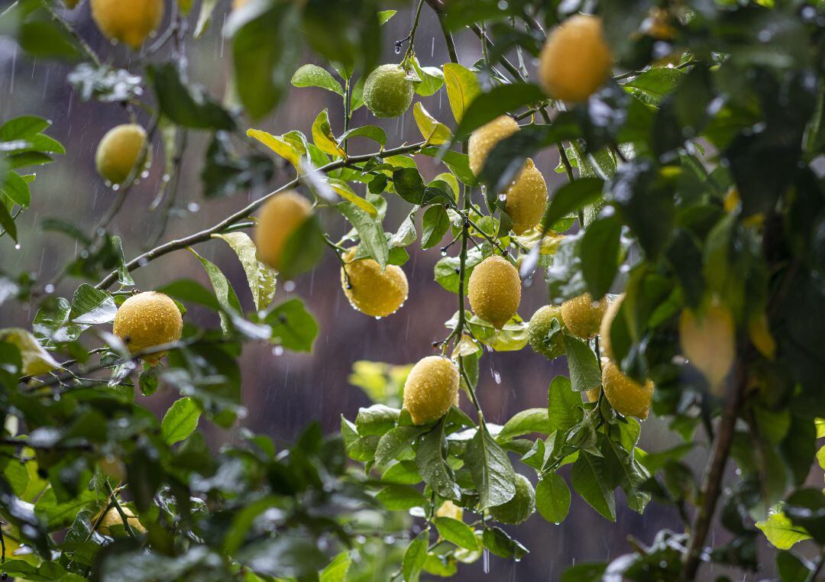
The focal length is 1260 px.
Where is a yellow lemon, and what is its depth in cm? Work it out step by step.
Pixel: (575, 59)
Opposite edges: (561, 99), (591, 16)
Size in the image = sqrt((591 - 561)^2 + (99 - 16)^2) = 88 px
Real size: about 6.2 cm
Distance = focal length * real size / size in the image = 1260 * 6.2 / 88 = 88.8 cm
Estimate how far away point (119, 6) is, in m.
0.922
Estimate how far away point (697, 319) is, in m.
0.908
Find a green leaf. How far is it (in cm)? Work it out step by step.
Pixel: (489, 470)
Opposite edges: (478, 428), (500, 505)
Size in the image = sqrt((500 - 478)^2 + (505 - 428)^2) = 80 px
Real size: about 9.0 cm
Distance = focal length * real size / size in the image = 1260 * 9.0 / 80 = 141.8 cm
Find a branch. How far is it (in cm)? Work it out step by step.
Pixel: (238, 216)
Opposite edges: (95, 285), (422, 142)
Size in the image = sqrt((422 - 95)^2 + (285 - 142)^2) = 357 px
Real size: about 39.8 cm
Distance = focal length * real size / size in the image = 1260 * 39.8 / 357 = 140.5 cm
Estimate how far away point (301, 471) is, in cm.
93.9
